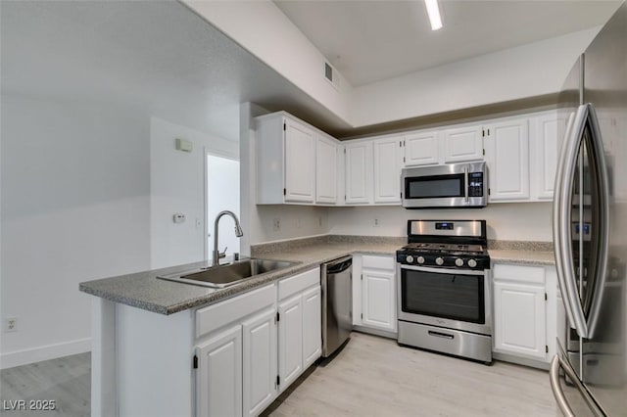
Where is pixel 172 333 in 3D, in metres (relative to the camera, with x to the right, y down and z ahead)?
(-0.68, 0.61, 1.36)

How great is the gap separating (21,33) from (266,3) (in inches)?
58.8

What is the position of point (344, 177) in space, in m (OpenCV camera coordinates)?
(0.39, -0.39, 3.53)

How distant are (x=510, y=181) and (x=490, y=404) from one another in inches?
75.4

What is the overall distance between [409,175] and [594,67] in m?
2.15

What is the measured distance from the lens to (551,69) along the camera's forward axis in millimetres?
2473

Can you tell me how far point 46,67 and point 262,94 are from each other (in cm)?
156

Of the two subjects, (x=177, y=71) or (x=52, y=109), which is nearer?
(x=177, y=71)

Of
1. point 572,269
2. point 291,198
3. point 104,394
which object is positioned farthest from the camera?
point 291,198

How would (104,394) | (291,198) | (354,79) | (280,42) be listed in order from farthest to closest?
(354,79) → (291,198) → (280,42) → (104,394)

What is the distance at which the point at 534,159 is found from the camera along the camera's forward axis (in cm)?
260

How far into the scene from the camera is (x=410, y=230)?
330 cm

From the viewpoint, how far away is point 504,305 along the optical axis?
2418mm

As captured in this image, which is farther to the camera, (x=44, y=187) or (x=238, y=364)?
(x=44, y=187)

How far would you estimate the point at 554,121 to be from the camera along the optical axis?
249 cm

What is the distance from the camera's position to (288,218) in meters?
3.15

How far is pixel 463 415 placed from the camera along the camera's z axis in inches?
72.7

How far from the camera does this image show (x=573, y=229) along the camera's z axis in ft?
3.25

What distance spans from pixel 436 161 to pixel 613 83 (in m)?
2.20

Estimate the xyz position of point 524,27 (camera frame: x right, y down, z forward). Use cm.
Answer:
(176, -151, 233)

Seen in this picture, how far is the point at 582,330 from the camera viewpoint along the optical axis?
0.91m

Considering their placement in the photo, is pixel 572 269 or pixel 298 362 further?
pixel 298 362

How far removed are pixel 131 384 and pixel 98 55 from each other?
6.83 feet
